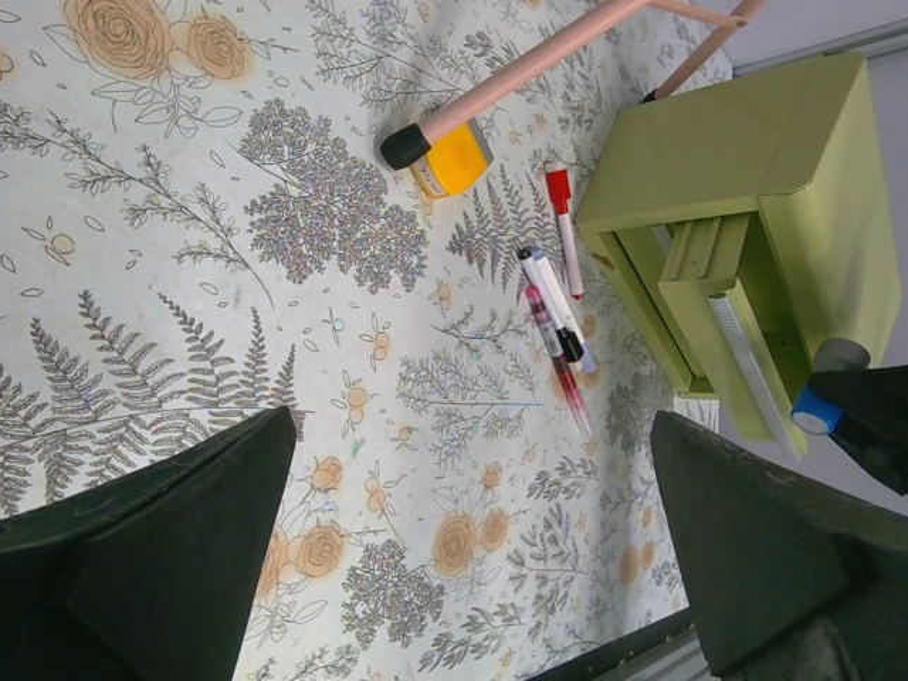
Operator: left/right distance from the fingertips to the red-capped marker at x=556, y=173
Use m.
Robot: 0.063 metres right, roughly.
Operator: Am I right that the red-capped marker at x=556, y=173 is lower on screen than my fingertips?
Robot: No.
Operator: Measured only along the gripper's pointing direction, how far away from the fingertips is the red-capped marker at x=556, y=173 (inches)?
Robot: It's 12.9 inches.
